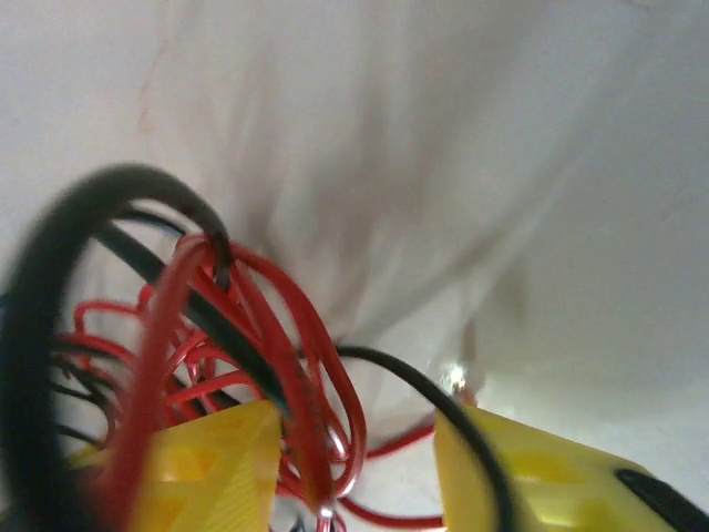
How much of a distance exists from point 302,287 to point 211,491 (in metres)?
0.054

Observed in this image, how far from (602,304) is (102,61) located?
115 millimetres

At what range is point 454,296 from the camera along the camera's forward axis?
0.088m

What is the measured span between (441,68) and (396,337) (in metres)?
0.058

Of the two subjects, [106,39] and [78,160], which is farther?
[78,160]

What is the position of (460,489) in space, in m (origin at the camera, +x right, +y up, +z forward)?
(0.019, -0.039, 0.075)

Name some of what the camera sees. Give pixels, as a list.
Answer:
- cables (166, 333)

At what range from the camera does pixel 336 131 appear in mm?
81

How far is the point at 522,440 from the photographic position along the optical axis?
74mm

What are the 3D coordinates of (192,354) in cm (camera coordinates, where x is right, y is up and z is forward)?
(-4.9, -2.7, 13.4)

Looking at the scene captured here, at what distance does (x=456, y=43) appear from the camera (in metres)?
0.065

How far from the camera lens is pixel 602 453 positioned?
6.8cm

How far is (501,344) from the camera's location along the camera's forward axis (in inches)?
3.50

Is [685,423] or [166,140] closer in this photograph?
[685,423]

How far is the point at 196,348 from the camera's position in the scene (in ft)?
0.434

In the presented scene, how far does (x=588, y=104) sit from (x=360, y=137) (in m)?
0.037

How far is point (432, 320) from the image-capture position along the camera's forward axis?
0.307 ft
